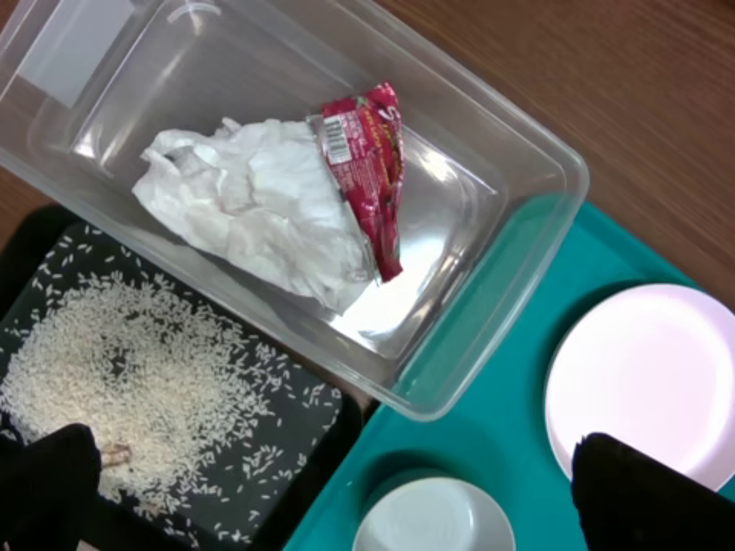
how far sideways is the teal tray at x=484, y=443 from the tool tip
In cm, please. Maybe 11.7cm right.
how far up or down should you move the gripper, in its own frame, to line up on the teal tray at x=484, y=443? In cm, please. The up/down offset of the teal tray at x=484, y=443 from the tool axis, in the tool frame, is 22.5cm down.
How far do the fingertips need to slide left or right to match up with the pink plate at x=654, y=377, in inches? 10.3in right.
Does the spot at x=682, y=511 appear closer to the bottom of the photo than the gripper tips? Yes.
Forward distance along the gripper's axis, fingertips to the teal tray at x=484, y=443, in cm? Around 23.1cm to go.
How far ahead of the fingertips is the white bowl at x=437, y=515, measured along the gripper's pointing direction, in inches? Roughly 7.9in.
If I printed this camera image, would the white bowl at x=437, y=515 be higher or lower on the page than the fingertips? In the camera image, the white bowl at x=437, y=515 appears lower than the fingertips.
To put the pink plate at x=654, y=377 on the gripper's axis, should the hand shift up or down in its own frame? It's down.
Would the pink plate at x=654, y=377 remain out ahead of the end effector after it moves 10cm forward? Yes
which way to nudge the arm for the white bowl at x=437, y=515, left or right Hmm, right.
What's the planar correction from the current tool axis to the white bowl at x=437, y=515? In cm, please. It's 7.8cm right and 27.3cm down in the gripper's frame.
